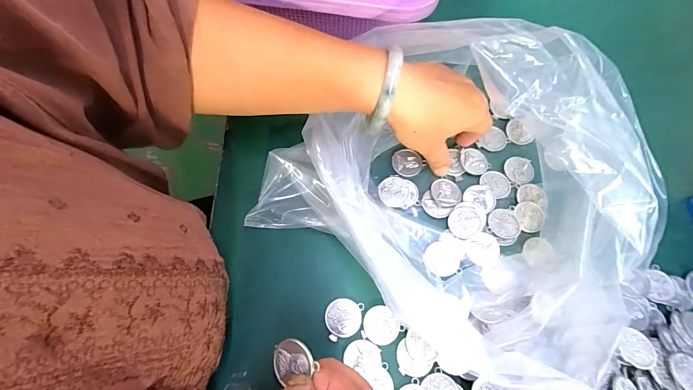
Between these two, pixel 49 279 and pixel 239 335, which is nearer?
pixel 49 279

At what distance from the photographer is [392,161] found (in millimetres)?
331

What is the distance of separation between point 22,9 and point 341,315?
0.261m

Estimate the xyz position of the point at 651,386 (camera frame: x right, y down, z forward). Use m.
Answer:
(0.227, 0.142, 0.252)

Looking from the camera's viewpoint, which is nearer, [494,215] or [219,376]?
[219,376]

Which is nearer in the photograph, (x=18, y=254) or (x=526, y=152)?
(x=18, y=254)

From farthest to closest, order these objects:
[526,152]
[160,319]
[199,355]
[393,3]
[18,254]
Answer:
[526,152], [393,3], [199,355], [160,319], [18,254]

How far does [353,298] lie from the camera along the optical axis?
0.284 meters

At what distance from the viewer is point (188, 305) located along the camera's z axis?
188mm

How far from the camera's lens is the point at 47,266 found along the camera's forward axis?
138 mm

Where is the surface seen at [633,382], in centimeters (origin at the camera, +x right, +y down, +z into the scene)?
(21.0, 13.8, 24.8)

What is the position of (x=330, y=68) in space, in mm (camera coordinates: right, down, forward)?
(-11, -89, 239)

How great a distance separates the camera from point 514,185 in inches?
12.91

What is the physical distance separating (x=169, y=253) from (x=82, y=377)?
63 mm

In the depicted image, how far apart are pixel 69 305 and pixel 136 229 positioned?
43 mm

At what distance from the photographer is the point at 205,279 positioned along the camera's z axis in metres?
0.203

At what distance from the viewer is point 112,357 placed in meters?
0.157

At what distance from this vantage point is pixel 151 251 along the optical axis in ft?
0.578

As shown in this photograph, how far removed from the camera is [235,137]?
0.332 m

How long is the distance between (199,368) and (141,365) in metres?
0.046

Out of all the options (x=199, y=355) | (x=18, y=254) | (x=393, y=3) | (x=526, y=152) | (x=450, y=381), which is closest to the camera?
(x=18, y=254)

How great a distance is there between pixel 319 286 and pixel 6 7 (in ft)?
0.816

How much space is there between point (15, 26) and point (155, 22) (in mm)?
71
